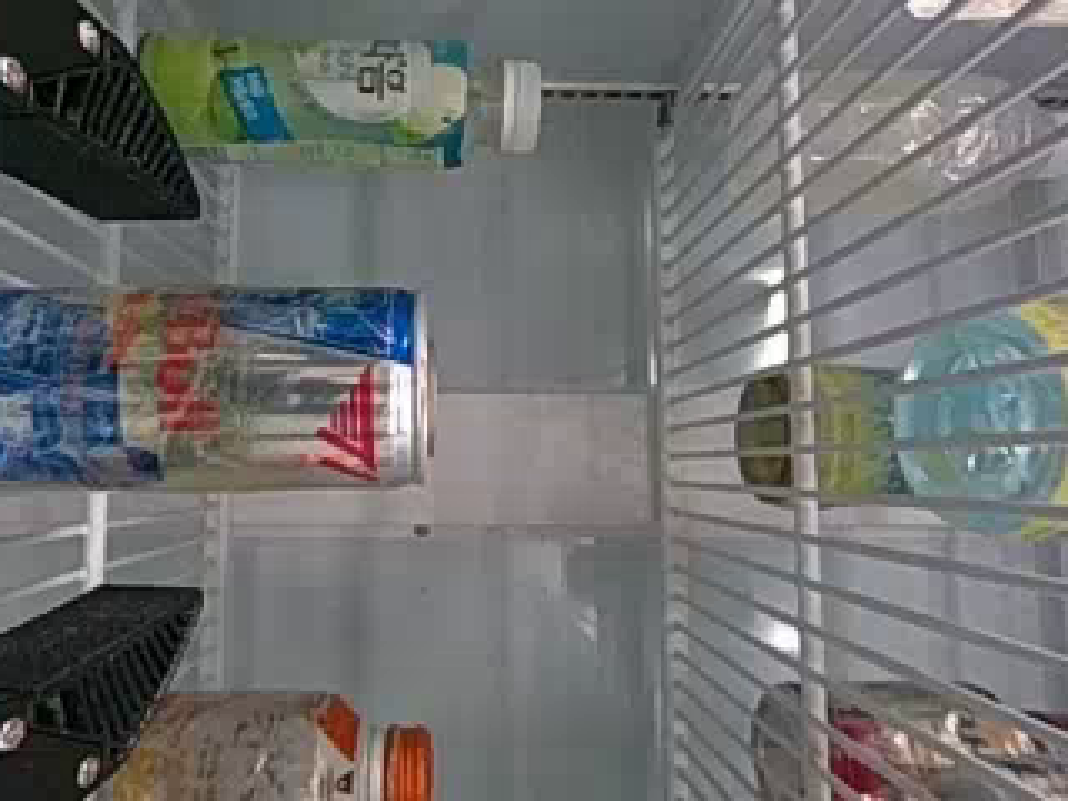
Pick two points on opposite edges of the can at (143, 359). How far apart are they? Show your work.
Physical size ≈ 4.7 cm
Edge pixels: (143, 292), (143, 482)
Size in the image = 482 - 292 = 190 px
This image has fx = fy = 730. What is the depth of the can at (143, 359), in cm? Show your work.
Depth = focal length × physical size / size in the image = 730 × 4.7 / 190 = 18.1 cm
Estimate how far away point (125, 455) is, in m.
0.170
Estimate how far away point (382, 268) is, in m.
0.476
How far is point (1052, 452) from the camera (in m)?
0.174
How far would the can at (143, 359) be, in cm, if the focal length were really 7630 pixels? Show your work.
Depth = focal length × physical size / size in the image = 7630 × 4.7 / 190 = 188.7 cm
